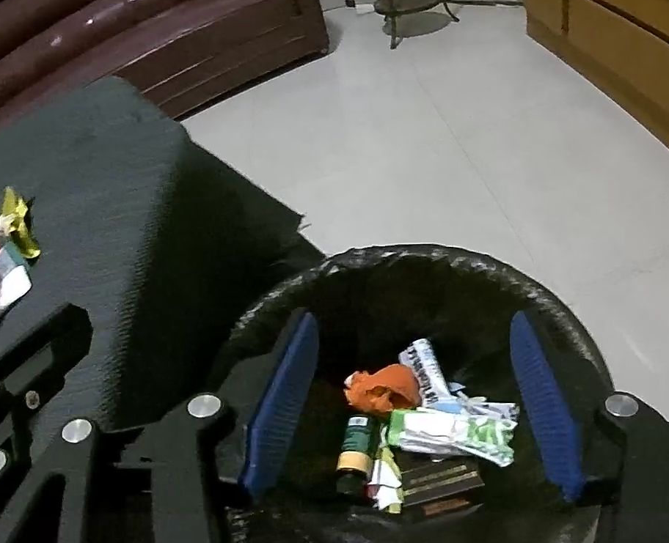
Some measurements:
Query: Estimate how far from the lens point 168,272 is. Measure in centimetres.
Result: 22.1
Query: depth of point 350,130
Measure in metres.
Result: 1.251
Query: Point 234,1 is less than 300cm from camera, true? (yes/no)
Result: yes
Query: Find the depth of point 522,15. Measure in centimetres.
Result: 147.0
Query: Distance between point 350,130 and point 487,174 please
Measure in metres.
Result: 0.447
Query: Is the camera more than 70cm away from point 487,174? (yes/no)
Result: yes
